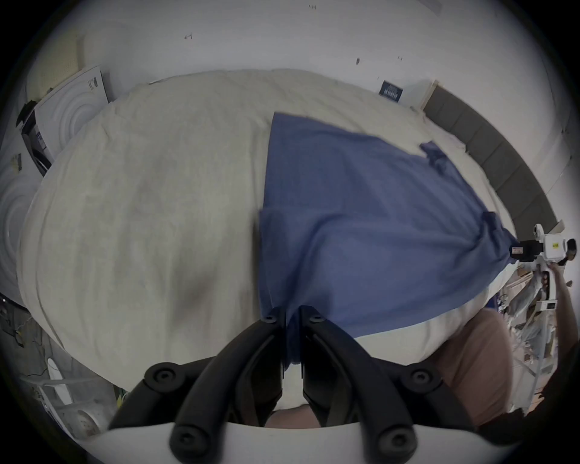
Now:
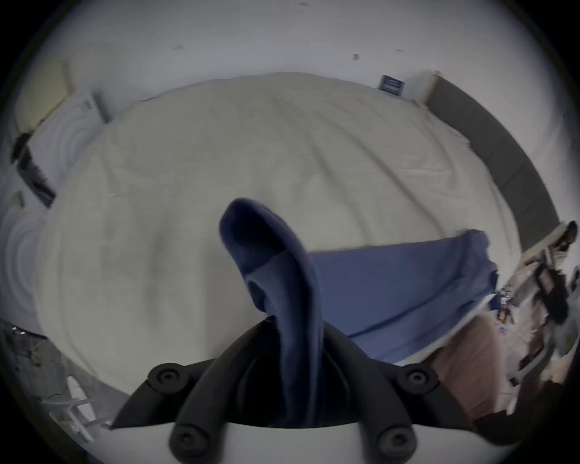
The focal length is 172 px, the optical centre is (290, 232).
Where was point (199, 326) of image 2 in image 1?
[163, 273]
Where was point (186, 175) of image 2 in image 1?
[186, 127]
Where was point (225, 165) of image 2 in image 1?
[227, 120]
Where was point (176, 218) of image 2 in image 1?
[166, 160]
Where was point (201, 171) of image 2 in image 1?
[202, 124]
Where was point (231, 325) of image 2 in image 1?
[205, 274]
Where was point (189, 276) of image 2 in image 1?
[166, 214]
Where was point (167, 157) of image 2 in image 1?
[168, 116]
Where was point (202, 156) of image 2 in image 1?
[204, 114]
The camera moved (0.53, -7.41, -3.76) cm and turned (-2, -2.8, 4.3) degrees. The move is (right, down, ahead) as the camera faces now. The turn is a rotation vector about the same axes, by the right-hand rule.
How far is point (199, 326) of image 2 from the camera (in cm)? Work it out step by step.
In image 1: (163, 273)
Lens distortion: too large to triangulate
Depth by eye ≈ 17.2 cm
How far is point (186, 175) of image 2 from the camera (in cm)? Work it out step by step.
In image 1: (186, 127)
Lens distortion: too large to triangulate
Depth by eye ≈ 27.3 cm
